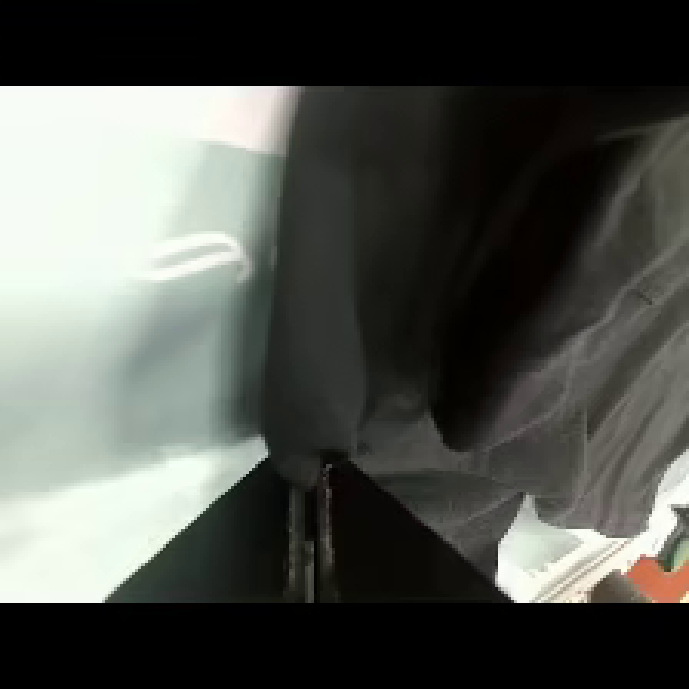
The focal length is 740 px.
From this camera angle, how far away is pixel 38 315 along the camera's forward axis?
4.41 inches

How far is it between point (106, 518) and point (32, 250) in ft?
0.22

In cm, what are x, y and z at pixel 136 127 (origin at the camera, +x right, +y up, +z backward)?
(-2.6, 3.2, -10.4)

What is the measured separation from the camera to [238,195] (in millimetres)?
123

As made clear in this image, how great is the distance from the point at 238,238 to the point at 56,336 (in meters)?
0.04

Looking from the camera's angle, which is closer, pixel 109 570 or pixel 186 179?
pixel 186 179

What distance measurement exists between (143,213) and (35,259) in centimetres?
1.7

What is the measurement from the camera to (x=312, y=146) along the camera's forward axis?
0.398 ft

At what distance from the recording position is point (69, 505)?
0.467 feet

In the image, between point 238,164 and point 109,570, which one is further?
point 109,570

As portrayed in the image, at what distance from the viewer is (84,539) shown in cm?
15.2

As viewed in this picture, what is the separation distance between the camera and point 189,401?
0.15 metres

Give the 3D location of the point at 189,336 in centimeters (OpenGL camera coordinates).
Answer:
(-2.4, 0.4, -13.5)

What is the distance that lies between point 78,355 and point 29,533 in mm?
41

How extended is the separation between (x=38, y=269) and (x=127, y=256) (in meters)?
0.01

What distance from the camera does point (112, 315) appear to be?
0.12 metres

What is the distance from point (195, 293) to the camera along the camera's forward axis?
13.0 centimetres

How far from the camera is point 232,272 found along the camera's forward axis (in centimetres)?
13.3

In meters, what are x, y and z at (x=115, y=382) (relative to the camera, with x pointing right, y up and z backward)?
(-0.036, -0.005, -0.131)

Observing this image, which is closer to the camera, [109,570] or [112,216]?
[112,216]

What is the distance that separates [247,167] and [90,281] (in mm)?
31
